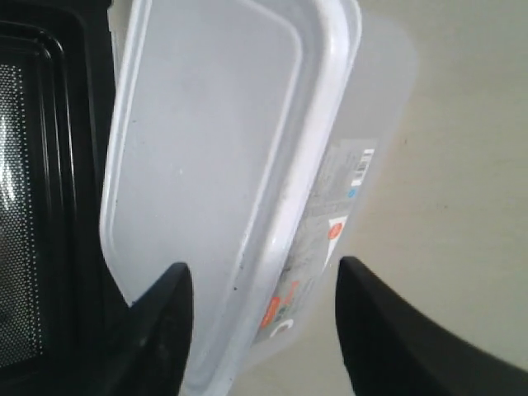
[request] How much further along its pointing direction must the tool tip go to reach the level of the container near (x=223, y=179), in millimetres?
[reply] 55
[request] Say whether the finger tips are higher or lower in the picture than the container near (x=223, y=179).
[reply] Lower.
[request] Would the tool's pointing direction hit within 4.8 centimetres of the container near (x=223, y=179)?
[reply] Yes.
